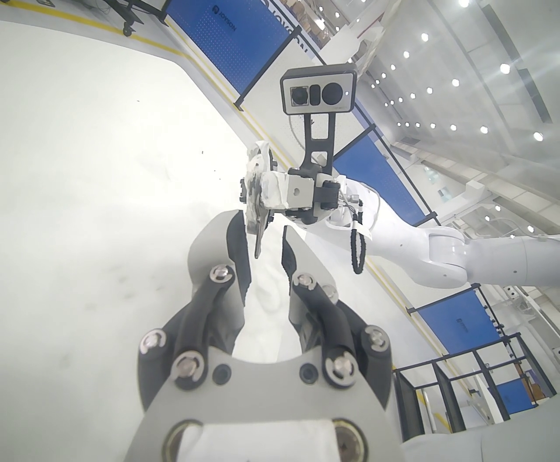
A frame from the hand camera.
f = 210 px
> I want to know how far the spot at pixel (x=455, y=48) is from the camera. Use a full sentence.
The z-distance from the camera to the spot at pixel (x=455, y=48) is 372.6 cm.
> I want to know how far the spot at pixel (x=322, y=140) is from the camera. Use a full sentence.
The z-distance from the camera to the spot at pixel (x=322, y=140) is 23.7 cm.
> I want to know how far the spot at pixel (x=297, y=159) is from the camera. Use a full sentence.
The z-distance from the camera to the spot at pixel (x=297, y=159) is 303.6 cm.
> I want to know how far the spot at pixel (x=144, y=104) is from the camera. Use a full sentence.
The z-distance from the camera to the spot at pixel (x=144, y=104) is 35.7 cm.
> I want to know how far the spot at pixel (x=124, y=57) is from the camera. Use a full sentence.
The z-distance from the camera to the spot at pixel (x=124, y=57) is 38.3 cm.
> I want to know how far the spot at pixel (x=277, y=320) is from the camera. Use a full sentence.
The z-distance from the camera to the spot at pixel (x=277, y=320) is 33.7 cm.
